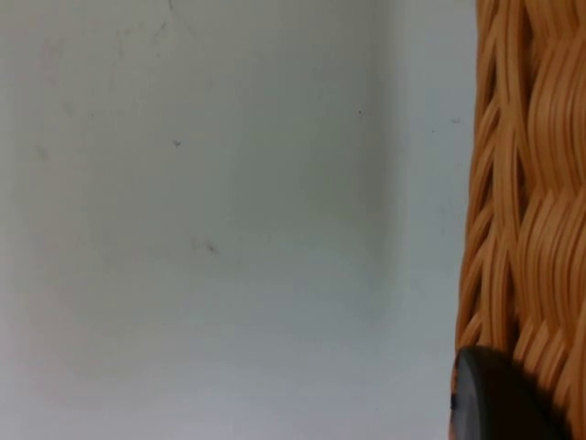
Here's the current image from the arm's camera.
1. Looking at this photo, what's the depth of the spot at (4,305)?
266 mm
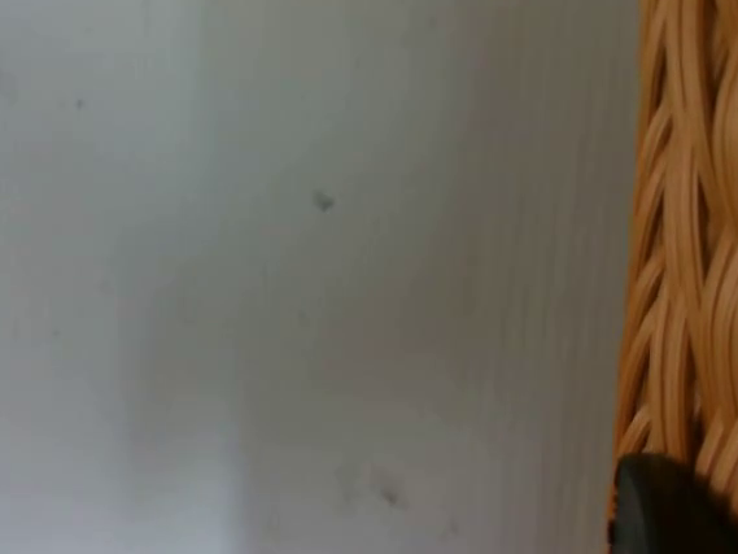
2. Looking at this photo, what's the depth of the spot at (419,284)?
153 mm
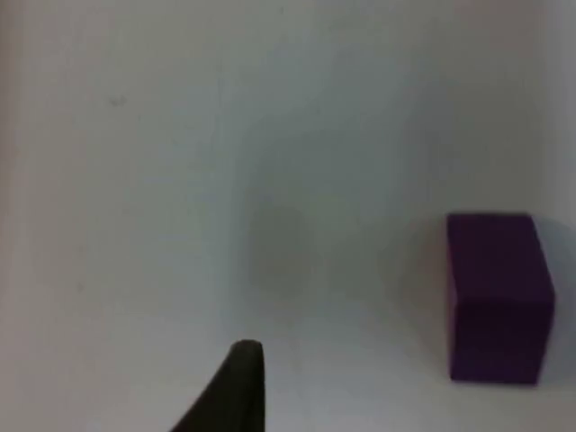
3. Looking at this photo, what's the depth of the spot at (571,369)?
191 mm
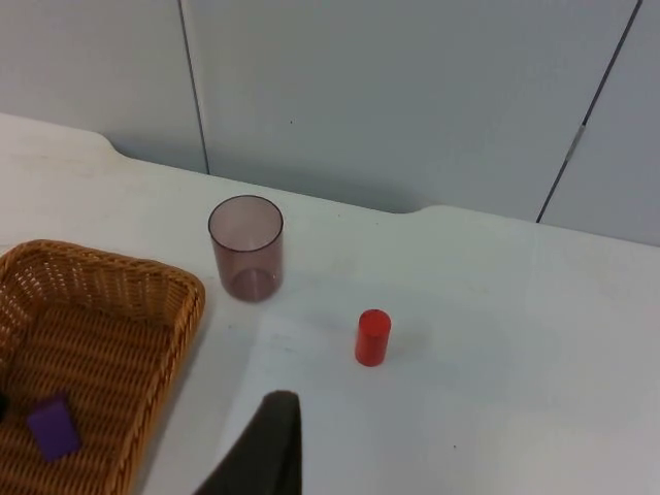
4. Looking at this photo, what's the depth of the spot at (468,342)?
630 mm
